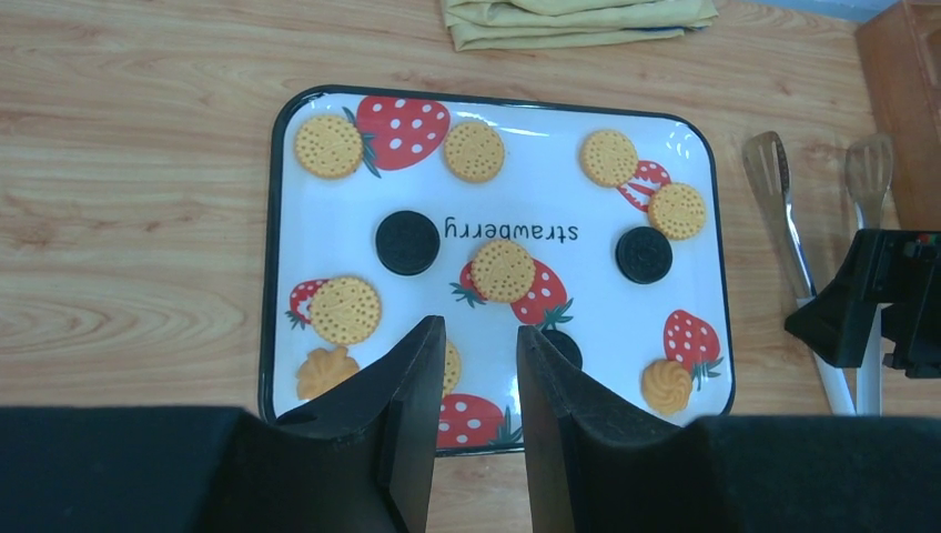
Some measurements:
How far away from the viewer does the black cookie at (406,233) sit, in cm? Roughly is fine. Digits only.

35

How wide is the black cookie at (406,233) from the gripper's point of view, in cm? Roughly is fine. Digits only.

5

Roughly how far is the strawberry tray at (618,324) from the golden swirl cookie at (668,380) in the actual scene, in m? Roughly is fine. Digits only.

0.06

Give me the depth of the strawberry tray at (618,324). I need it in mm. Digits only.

380

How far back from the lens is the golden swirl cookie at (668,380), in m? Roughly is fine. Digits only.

0.37

